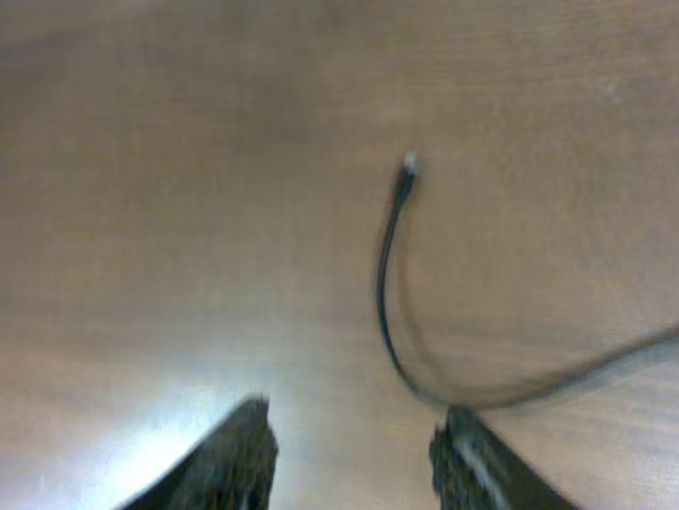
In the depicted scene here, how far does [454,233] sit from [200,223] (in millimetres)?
184

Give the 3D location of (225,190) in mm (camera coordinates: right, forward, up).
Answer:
(-80, 326, 45)

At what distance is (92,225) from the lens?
387 mm

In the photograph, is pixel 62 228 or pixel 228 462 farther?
pixel 62 228

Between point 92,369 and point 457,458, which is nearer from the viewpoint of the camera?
point 457,458

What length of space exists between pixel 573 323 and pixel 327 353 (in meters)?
0.14

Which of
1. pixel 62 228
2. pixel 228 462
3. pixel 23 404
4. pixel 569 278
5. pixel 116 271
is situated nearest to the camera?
pixel 228 462

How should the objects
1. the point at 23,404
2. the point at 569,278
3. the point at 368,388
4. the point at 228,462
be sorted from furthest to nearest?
the point at 23,404 > the point at 368,388 > the point at 569,278 > the point at 228,462

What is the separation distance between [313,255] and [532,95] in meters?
0.16

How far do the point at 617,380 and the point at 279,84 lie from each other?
26.4cm

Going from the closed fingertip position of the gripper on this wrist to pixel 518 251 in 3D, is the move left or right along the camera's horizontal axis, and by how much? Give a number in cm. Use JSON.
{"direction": "right", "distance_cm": 9.3}

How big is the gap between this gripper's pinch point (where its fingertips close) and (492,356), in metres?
0.18

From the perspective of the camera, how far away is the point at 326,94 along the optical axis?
0.952 feet

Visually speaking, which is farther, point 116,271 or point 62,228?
point 62,228

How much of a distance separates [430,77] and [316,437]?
0.766 feet

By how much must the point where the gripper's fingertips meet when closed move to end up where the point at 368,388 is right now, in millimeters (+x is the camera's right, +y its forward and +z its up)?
(14, 188, -48)

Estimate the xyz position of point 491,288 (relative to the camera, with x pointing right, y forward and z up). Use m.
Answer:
(0.084, 0.249, -0.018)

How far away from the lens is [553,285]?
0.23 metres

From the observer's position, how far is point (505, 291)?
0.25 metres

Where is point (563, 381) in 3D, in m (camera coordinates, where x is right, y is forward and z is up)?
(0.117, 0.234, -0.066)

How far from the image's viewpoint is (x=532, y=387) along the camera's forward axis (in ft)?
0.79

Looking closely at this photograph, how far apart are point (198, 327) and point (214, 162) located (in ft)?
0.40

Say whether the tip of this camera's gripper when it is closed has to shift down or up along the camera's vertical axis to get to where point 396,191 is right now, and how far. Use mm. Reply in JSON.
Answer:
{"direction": "up", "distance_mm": 72}

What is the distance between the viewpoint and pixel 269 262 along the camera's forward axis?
1.021 ft

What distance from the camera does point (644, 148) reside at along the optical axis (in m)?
0.22

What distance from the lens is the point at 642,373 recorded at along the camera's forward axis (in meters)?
0.22

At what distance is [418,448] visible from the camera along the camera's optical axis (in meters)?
0.27
